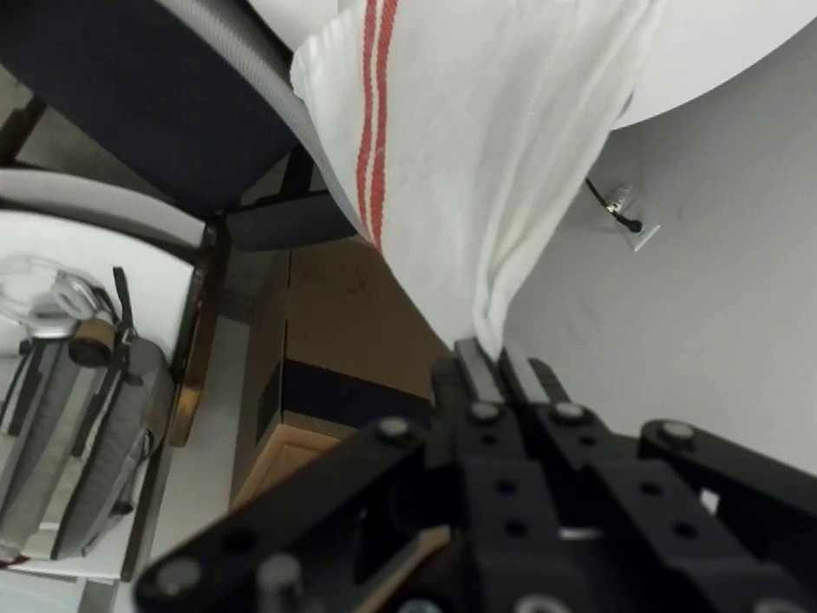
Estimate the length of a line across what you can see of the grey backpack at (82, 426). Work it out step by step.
Real size ~ 32.5 cm
Endpoints: (4, 400), (153, 450)
Size in pixels = sqrt((153 - 4)**2 + (450 - 400)**2) = 157 px
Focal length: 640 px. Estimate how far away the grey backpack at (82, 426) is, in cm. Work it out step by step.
Depth = focal length * real size / size in pixels = 640 * 32.5 / 157 = 132.5 cm
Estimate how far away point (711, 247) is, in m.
1.195
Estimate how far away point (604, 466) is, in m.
0.103
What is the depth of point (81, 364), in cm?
133.2
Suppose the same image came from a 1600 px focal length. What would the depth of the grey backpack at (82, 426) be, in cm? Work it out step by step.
Depth = focal length * real size / size in pixels = 1600 * 32.5 / 157 = 331.2 cm
